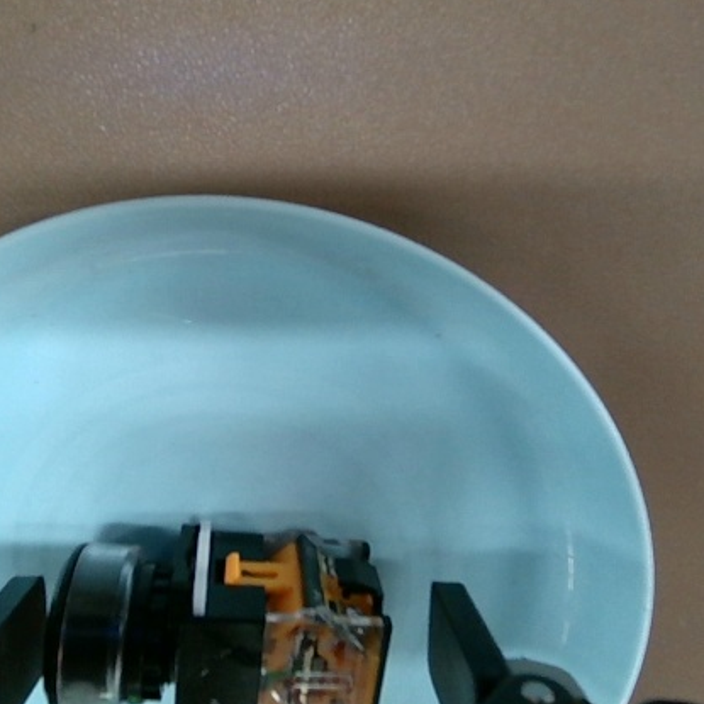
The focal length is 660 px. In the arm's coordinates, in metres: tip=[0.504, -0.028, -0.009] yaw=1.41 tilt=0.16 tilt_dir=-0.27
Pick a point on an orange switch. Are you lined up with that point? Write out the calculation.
Orange switch: at (231, 643)
Spot straight below the gripper: (244, 597)
Gap right in the picture ≈ 0.001 m
Gap up in the picture ≈ 0.014 m (measured in the arm's xy plane; from this camera angle, the point appears below the landing spot)
Picture right, in the arm's axes = (cos(yaw), sin(yaw)) = (cos(1.41), sin(1.41)) = (0.160, 0.987)
Picture up, in the arm's axes = (-sin(yaw), cos(yaw)) = (-0.987, 0.160)
Move = gap right × picture right + gap up × picture up = 0.001 × (0.160, 0.987) + 0.014 × (-0.987, 0.160) = (-0.014, 0.003) m
Goal = tip + move = (0.504, -0.028) + (-0.014, 0.003) = (0.490, -0.025) m
Length of the move = √((-0.014)² + 0.003²) = 0.014 m
Lined up (within 0.02 m)? 0.014 < 0.02, so yes
